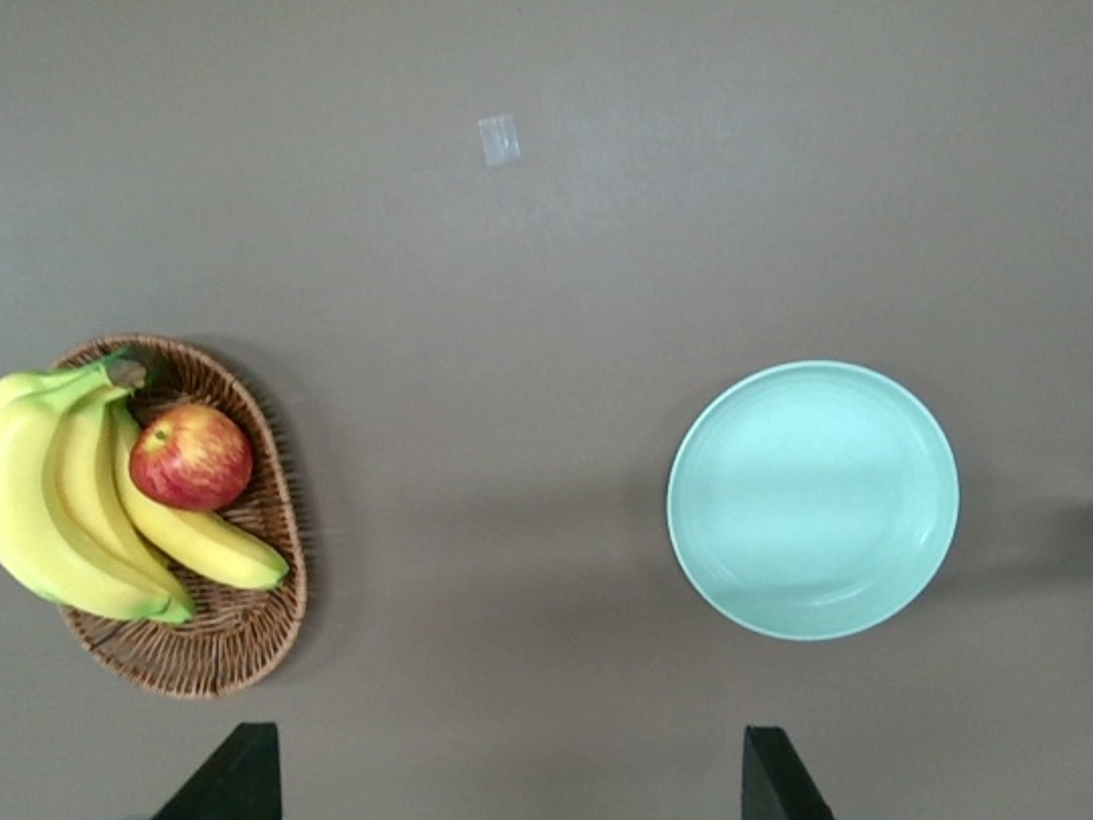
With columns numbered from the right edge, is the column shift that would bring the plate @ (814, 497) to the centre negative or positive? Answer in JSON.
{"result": "positive"}

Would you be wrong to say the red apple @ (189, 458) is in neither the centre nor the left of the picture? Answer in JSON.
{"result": "yes"}

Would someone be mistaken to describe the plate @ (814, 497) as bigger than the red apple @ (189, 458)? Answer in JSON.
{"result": "no"}

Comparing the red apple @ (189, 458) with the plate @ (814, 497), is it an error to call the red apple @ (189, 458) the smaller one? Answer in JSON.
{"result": "no"}

